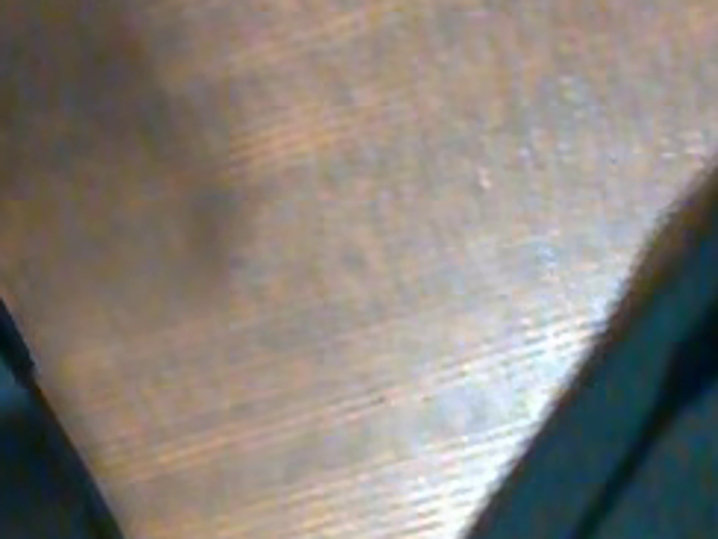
* **the spot at column 172, row 89 depth from viewpoint:** 137 millimetres
* **the spot at column 7, row 387 / the spot at column 660, row 13 distance:** 108 millimetres
* **the spot at column 13, row 331 / the spot at column 666, row 410 distance:** 100 millimetres
* **the spot at column 660, row 13 range from camera:** 139 millimetres
* **real distance the spot at column 172, row 89 to the spot at column 566, row 39:** 55 millimetres
* **camera depth of the spot at column 566, row 39:** 139 millimetres
* **estimated depth of the spot at column 7, row 387:** 142 millimetres
